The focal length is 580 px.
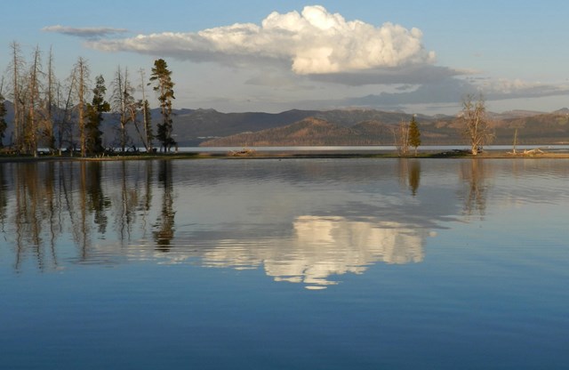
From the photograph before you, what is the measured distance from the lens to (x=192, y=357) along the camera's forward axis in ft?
31.7

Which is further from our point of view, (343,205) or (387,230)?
(343,205)

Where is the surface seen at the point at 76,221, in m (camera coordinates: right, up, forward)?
(-9.22, -1.59, 25.83)

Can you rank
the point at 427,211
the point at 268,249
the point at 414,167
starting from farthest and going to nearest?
the point at 414,167
the point at 427,211
the point at 268,249

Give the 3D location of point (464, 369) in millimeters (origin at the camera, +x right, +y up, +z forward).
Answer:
(2794, -2863, 9062)

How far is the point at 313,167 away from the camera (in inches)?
2943

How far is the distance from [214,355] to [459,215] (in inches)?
771

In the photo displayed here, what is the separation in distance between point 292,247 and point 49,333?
949 centimetres

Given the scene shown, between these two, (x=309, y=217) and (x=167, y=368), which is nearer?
(x=167, y=368)

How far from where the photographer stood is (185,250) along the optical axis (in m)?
18.7

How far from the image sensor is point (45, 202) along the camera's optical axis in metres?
34.0

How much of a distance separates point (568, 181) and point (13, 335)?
46882 mm

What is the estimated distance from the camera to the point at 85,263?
1689 cm

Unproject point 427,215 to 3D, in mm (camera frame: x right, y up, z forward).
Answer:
(6612, -1421, 27062)

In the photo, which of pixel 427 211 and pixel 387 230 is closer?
pixel 387 230

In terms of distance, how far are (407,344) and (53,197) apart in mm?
31759

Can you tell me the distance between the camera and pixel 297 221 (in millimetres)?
24953

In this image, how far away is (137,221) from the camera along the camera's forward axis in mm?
25375

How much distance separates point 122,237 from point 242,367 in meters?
13.3

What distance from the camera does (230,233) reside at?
21938 millimetres

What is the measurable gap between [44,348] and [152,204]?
22.9m

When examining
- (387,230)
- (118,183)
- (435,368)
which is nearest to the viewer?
(435,368)

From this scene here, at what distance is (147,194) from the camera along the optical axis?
38.6 metres
